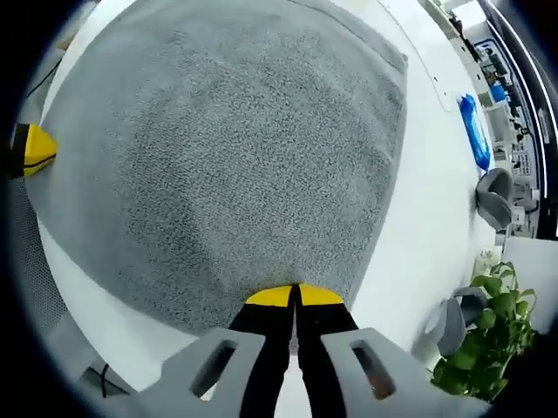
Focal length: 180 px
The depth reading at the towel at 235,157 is 0.102 meters.
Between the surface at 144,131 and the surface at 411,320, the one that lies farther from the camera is the surface at 411,320.
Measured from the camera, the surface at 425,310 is 0.188 meters away.
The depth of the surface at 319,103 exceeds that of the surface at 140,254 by 0.030 meters.
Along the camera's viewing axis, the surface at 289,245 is 0.112 meters out.
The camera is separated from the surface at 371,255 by 0.137 meters.
